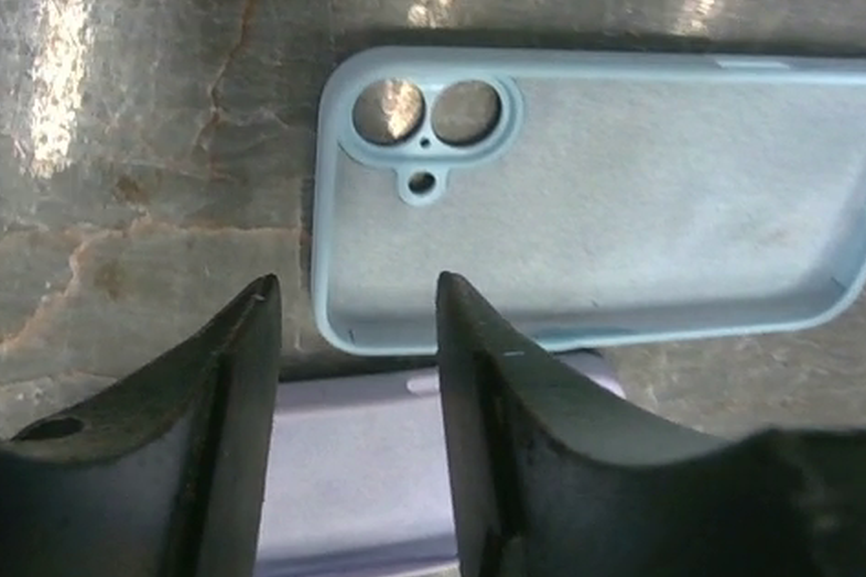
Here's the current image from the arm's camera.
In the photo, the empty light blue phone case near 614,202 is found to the right of the gripper.
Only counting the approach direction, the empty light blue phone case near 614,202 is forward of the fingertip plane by 4 cm.
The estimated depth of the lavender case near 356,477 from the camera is 21 cm.
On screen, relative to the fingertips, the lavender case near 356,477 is lower.
